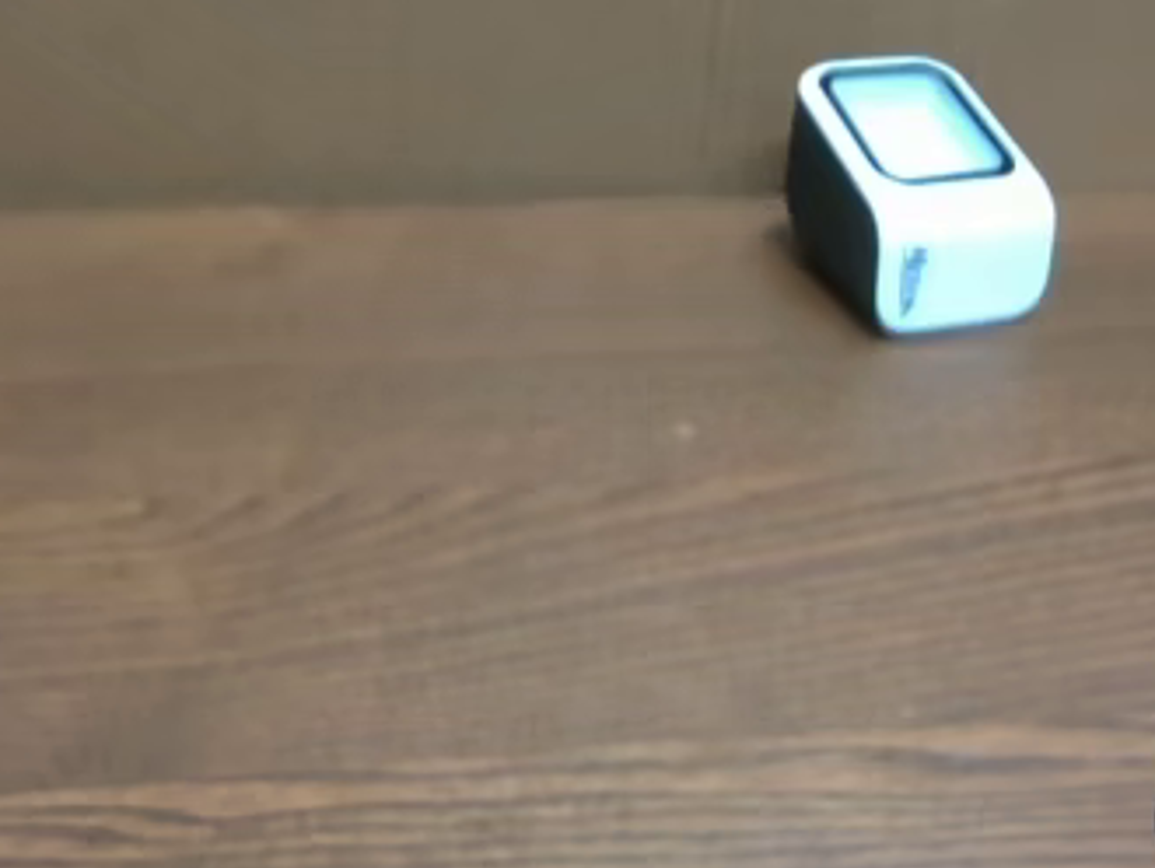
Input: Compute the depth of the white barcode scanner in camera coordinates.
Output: Approximately 48.8 cm
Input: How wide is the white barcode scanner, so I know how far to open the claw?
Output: Approximately 11.4 cm
